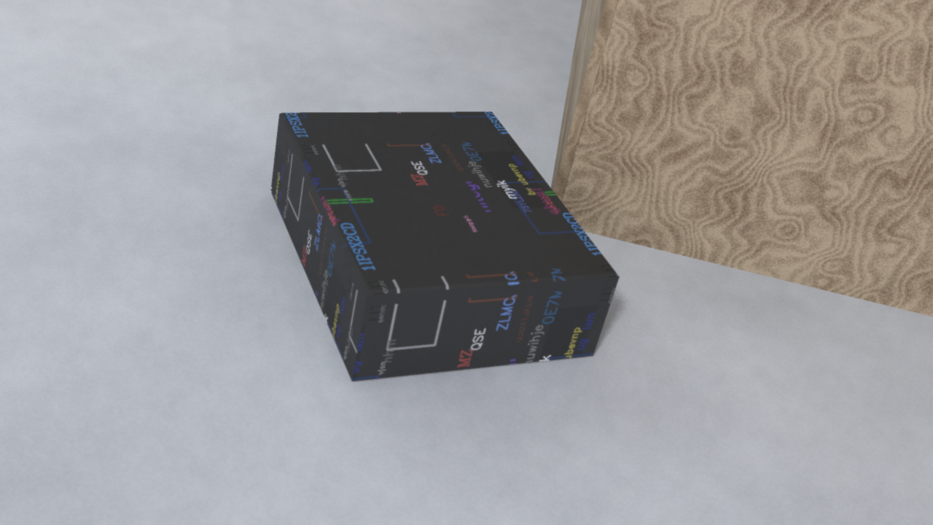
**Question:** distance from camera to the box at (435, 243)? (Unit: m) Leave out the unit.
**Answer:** 0.294

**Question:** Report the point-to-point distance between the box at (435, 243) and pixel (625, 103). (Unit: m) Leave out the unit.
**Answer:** 0.088

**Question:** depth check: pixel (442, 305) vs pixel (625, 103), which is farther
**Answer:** pixel (625, 103)

